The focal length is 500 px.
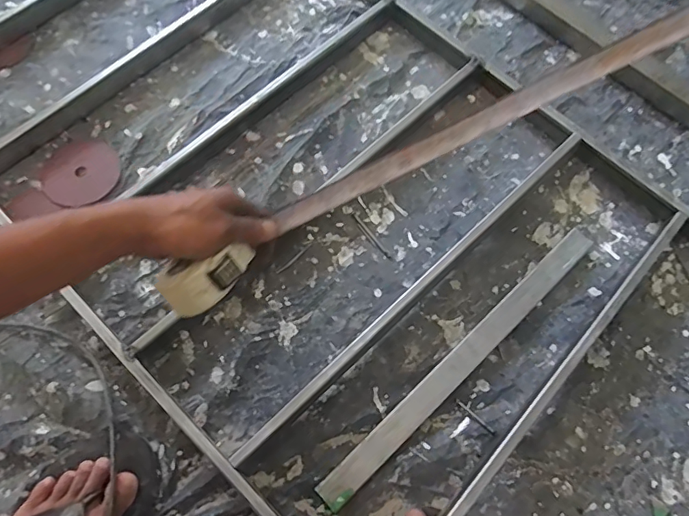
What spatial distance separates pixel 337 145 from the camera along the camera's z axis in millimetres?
712

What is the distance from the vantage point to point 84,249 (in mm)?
393

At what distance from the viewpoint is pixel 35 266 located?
1.241ft

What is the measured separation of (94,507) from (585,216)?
2.252 feet

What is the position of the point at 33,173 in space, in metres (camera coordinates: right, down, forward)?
(-0.425, -0.115, 0.697)

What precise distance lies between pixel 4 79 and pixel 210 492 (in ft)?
2.160

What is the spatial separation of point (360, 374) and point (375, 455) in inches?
3.72

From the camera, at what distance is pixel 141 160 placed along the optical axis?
705mm

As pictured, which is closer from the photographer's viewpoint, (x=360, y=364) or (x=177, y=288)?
(x=177, y=288)

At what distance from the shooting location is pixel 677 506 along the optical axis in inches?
21.27

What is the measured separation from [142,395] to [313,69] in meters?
0.501

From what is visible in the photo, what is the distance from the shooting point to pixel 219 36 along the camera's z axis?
788 millimetres

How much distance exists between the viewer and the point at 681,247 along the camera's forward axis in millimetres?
659

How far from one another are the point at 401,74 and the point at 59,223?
539 mm

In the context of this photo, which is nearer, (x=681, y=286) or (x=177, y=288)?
(x=177, y=288)

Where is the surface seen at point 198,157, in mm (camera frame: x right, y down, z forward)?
(-194, -133, 682)

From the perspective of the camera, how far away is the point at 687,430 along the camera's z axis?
0.563 metres

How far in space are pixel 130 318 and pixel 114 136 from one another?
0.884ft

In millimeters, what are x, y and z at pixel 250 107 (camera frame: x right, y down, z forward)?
(-127, -202, 695)

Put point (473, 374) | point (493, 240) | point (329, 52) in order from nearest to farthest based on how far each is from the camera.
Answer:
point (473, 374) < point (493, 240) < point (329, 52)

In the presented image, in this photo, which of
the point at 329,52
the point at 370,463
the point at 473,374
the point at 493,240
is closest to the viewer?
the point at 370,463

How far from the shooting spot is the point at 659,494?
0.544 m
